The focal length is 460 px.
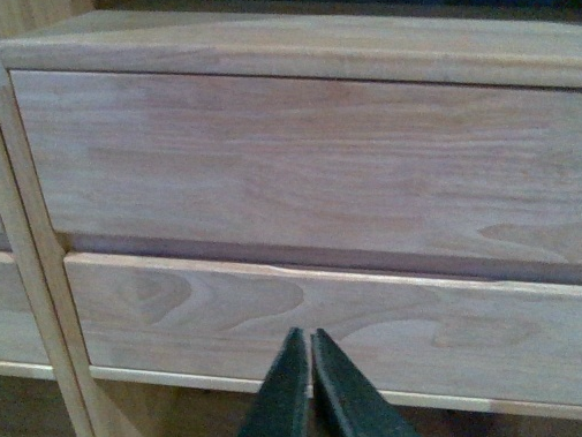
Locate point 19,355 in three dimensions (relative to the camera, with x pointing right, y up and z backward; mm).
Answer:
(-290, -146, -464)

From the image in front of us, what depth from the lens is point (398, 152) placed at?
32.8 cm

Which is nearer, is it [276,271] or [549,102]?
[549,102]

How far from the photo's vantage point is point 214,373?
460 millimetres

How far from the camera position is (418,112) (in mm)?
313

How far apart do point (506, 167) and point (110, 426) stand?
1.725 feet

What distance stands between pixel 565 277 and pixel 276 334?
0.252 m

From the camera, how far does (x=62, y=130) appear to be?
0.334 metres

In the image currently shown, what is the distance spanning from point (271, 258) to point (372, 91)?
0.160m

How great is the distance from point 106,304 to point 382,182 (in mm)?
275

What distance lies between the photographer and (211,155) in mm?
336

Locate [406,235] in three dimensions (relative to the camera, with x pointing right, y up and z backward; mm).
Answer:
(90, -14, -365)

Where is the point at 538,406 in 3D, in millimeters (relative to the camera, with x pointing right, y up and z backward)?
(245, -186, -456)

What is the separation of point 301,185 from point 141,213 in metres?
0.133

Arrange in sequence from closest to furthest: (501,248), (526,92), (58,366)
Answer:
(526,92) → (501,248) → (58,366)

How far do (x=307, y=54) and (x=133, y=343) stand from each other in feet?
1.048

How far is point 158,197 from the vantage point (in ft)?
1.175

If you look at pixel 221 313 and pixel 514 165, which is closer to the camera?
pixel 514 165

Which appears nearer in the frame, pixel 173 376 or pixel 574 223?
pixel 574 223

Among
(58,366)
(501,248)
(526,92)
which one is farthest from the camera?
(58,366)

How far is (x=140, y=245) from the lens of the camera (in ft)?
1.293

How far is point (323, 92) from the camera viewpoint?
31.0 centimetres

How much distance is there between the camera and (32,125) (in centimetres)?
33.3
